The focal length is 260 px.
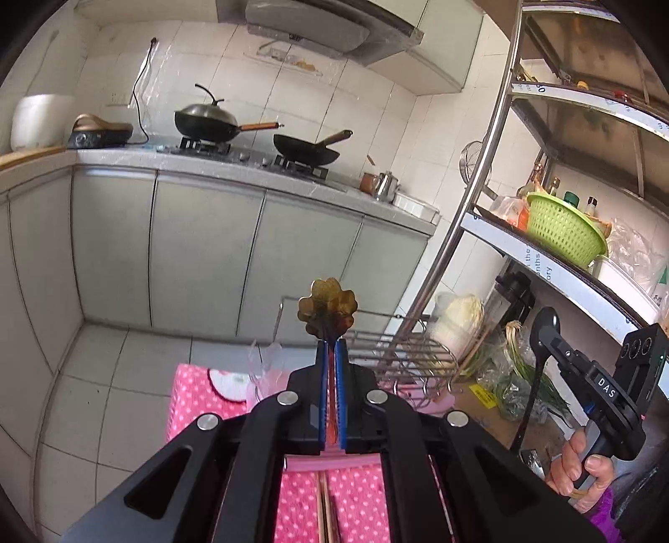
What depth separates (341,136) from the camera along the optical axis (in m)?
0.779

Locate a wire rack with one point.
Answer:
[410, 359]

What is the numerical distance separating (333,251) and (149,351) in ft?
2.961

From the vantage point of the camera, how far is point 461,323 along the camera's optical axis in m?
0.565

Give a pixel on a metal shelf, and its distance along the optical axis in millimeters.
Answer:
(543,259), 358 millimeters

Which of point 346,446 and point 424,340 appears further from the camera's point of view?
point 424,340

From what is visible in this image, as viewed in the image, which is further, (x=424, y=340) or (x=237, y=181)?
(x=237, y=181)

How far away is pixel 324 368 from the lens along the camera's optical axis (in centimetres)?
9.8

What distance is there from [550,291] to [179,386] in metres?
1.003

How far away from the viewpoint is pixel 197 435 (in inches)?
2.29

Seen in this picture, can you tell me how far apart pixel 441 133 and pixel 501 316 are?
1007 millimetres

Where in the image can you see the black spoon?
[543, 329]

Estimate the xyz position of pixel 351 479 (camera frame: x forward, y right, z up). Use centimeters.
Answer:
(31.8, 2.9, -30.8)

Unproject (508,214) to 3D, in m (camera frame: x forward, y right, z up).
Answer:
(0.464, 0.394, 0.154)

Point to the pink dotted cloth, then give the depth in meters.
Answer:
(196, 393), 0.350 meters

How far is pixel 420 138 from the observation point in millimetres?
1249

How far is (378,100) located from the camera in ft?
4.058

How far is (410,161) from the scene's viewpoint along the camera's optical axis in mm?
1322

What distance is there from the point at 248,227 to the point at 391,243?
0.601m

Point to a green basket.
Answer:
(560, 233)

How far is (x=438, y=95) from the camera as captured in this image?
1108 millimetres

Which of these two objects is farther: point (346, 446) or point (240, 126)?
point (240, 126)
